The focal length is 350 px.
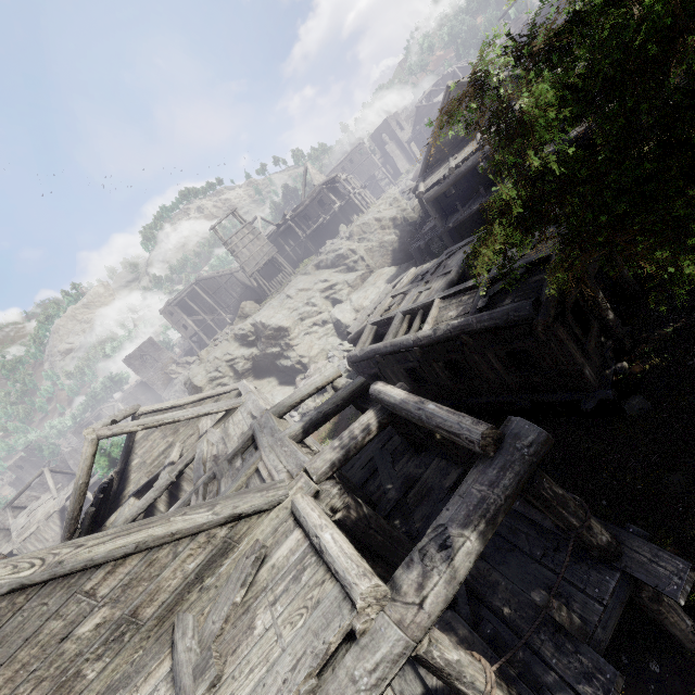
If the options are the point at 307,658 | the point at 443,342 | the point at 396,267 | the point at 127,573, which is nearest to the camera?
the point at 307,658

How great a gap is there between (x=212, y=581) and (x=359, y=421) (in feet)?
10.9

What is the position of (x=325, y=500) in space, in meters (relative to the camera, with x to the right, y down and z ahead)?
(-0.38, 2.59, 5.91)

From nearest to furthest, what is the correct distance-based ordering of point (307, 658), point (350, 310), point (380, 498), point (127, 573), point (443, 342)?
point (307, 658), point (127, 573), point (380, 498), point (443, 342), point (350, 310)

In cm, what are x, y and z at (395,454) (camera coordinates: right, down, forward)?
(137, 302, 982)

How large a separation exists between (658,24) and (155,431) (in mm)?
20228

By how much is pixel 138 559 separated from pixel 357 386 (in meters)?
5.28

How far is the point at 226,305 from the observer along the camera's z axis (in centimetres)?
5347

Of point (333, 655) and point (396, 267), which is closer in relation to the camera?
point (333, 655)

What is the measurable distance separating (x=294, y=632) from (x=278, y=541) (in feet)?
4.42

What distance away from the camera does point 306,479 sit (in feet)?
18.8

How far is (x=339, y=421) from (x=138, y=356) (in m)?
54.4

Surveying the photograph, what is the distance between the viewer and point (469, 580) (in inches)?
237

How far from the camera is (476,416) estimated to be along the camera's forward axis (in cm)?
1220

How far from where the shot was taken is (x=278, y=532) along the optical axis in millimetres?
5414

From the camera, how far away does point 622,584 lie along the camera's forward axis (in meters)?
4.68

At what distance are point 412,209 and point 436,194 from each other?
16556mm

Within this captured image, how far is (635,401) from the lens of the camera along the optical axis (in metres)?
8.52

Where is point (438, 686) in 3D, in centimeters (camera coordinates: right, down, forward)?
(131, 489, 501)

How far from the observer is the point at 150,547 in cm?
493

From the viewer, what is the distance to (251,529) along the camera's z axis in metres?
5.47

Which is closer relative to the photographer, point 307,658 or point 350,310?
point 307,658

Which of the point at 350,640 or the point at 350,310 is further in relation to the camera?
the point at 350,310
